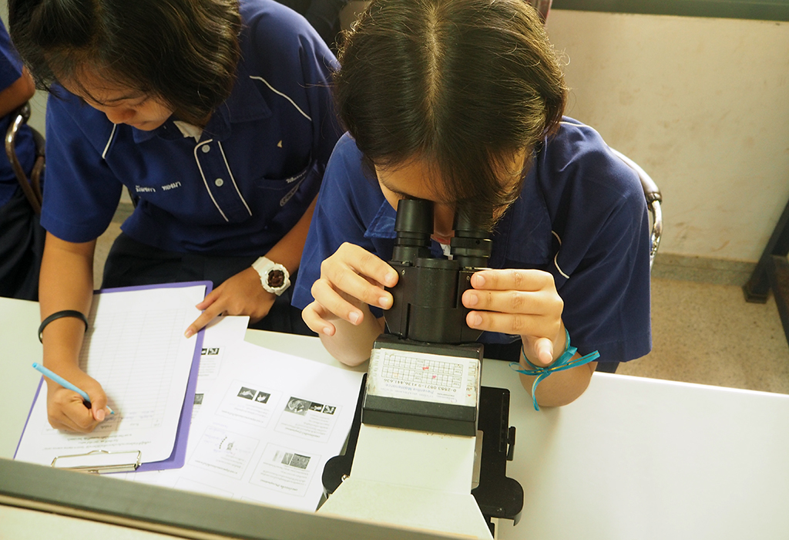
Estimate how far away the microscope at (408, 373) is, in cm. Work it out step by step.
Endpoints: (430, 202), (372, 523)
True size: about 36.4 cm
Size in the image = sqrt((430 - 372)^2 + (523 - 202)^2) = 326 px
Focal length: about 570 px
Depth = focal length * true size / size in the image = 570 * 36.4 / 326 = 63.6 cm
